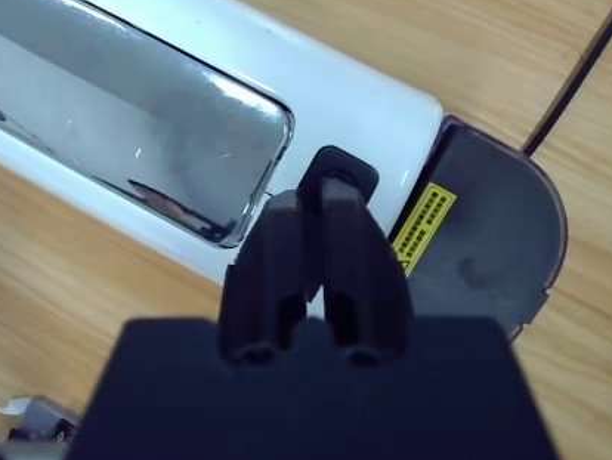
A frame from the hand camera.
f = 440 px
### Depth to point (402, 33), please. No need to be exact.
Depth: 13 inches.

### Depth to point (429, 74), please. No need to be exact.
Depth: 13 inches.

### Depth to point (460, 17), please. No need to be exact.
Depth: 12 inches.

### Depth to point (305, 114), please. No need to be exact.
Depth: 5 inches.

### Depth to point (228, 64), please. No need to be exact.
Depth: 5 inches.

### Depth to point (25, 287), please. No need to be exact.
Depth: 16 inches.

